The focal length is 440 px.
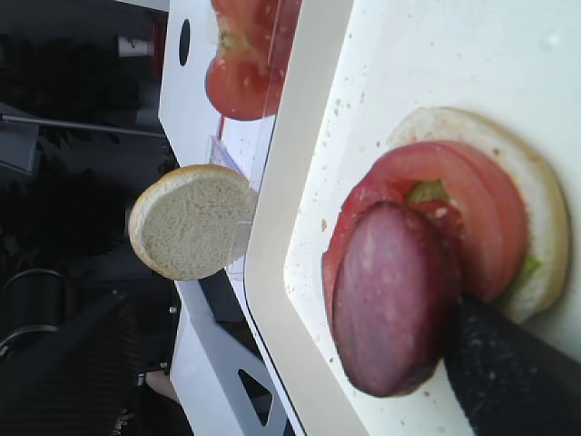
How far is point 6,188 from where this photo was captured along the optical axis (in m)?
3.18

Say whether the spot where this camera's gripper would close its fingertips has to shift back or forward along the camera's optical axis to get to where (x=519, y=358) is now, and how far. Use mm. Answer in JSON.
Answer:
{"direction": "back", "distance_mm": 34}

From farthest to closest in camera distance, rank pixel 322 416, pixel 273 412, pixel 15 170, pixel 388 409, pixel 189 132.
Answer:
pixel 15 170 > pixel 189 132 > pixel 273 412 > pixel 322 416 > pixel 388 409

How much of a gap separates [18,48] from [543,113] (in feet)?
10.43

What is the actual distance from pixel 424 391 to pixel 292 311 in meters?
0.11

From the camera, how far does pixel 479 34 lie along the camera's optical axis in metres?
0.15

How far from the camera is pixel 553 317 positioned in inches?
4.93

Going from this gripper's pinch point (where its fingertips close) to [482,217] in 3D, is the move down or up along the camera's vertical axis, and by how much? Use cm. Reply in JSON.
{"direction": "up", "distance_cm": 2.9}

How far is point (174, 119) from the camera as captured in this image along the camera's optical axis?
2.038 feet

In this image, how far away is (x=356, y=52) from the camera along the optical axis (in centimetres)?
22.1

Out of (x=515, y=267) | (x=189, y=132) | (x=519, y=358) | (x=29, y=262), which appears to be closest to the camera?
(x=519, y=358)

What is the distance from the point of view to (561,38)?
0.413 ft

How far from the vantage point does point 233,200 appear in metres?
0.30

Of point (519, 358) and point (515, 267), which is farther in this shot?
point (515, 267)

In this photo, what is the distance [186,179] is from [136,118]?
2.94 metres

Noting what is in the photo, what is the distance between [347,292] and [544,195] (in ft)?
0.20

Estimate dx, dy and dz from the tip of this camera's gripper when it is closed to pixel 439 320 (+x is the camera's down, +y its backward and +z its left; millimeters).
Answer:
(-4, 9, -36)

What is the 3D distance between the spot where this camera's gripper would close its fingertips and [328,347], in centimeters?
12.5

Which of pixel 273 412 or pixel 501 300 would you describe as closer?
pixel 501 300

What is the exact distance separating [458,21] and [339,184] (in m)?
0.10

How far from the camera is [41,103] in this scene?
2.76 metres

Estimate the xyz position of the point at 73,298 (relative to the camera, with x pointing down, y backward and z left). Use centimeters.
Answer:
(8.9, -42.4, 20.9)

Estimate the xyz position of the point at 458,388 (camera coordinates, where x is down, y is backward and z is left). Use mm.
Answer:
(46, -111, -41)

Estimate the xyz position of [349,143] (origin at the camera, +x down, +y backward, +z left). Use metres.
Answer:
(-0.030, -0.223, -0.028)

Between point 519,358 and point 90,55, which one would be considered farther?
point 90,55

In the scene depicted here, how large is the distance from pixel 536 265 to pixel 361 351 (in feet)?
0.17

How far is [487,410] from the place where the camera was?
0.321 feet
